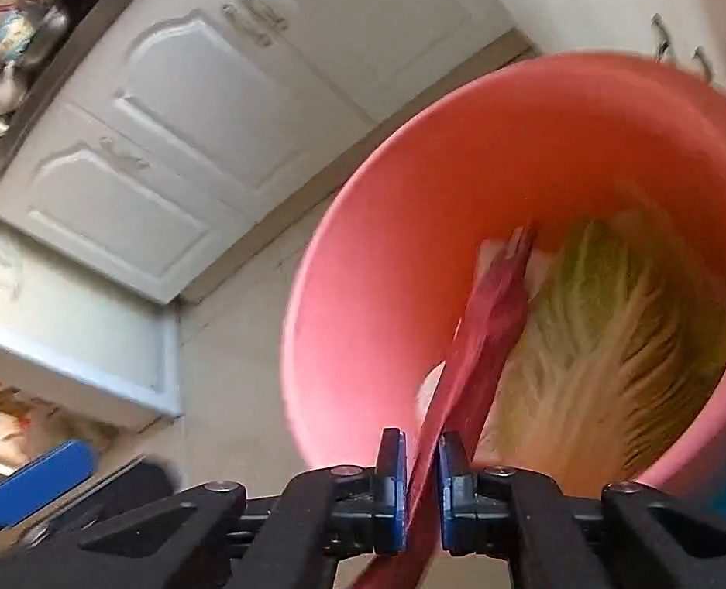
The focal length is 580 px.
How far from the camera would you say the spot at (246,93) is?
The photo places the spot at (246,93) at a depth of 98.7 cm.
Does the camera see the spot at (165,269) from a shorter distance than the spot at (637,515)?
no
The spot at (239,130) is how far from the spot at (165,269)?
Going straight from the spot at (165,269) to the spot at (239,130) covers 42.9 cm.
